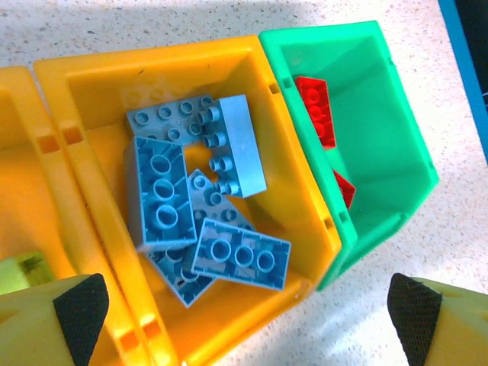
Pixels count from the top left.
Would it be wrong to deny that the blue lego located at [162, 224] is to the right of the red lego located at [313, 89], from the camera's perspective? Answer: no
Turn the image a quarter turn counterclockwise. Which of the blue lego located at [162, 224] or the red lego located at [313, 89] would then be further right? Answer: the blue lego
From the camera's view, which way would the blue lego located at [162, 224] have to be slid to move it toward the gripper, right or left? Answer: right
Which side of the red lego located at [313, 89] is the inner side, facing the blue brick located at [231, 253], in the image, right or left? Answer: left
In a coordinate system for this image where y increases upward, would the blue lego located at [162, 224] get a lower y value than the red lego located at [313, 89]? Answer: yes
